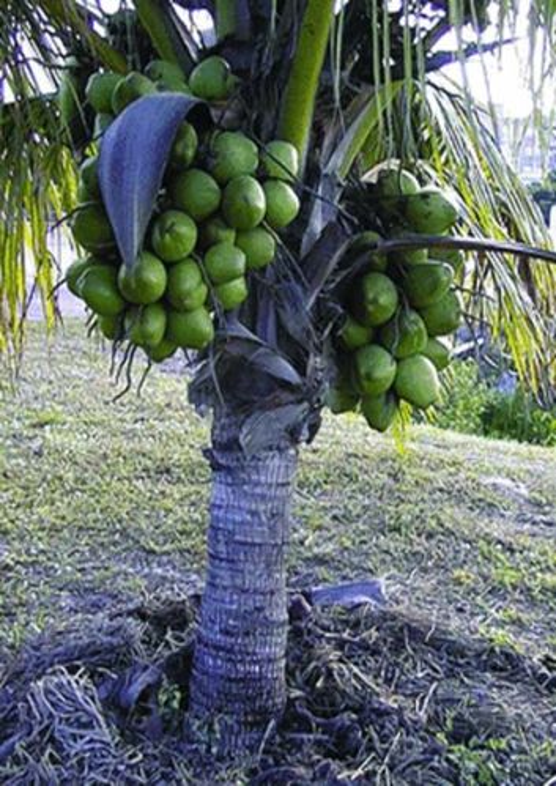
Prompt: What's the overall length of the coconut bunch @ (183, 224)? No need to be exact. Reply in plain English.
Response: It's about 1.0 meters long.

